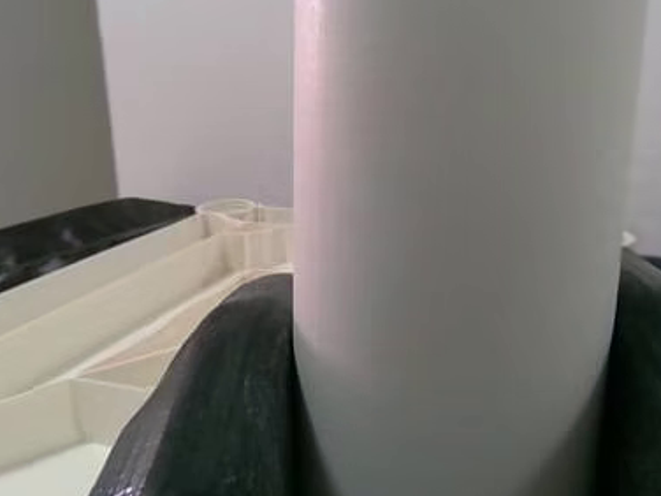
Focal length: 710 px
Q1. Tell me the distance from the viewpoint to the leg located at x=468, y=164. Use metres. Return JSON.
A1. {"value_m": 0.060}

Q2. From the camera's point of view, is the point at x=503, y=266 more than 0.03 metres away? Return JSON.
A2. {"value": true}

Q3. How distant is the point at x=503, y=266 from the leg located at x=468, y=164 (metres)? Return JSON.
A3. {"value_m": 0.009}

Q4. Please report the distance between the lens and the point at x=642, y=303. Use metres. Return JSON.
A4. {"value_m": 0.071}

Q5. Under 0.1 metres from the camera, the point at x=545, y=132? Return JSON.
A5. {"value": true}

Q6. Along the viewing direction, how far away is the point at x=157, y=419 (metres)? Return JSON.
A6. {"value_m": 0.064}

